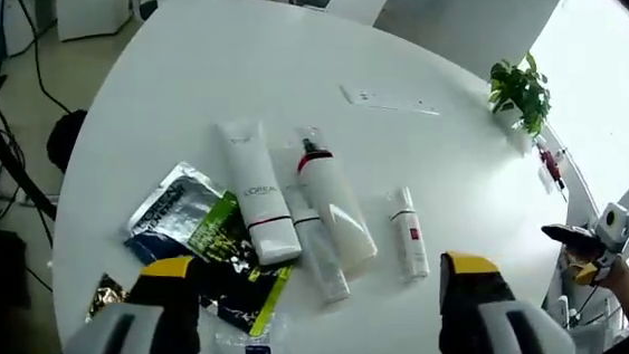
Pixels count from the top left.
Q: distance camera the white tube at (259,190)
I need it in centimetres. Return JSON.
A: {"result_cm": 21.9}
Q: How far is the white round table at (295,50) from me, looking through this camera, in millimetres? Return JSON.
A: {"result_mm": 506}
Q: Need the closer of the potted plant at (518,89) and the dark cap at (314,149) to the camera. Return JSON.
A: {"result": "dark cap"}
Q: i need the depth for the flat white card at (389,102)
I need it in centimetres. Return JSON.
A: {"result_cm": 49.7}
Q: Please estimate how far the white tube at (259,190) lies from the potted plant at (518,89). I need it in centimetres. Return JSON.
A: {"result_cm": 107.2}
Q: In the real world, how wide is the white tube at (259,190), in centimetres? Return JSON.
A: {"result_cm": 4.3}
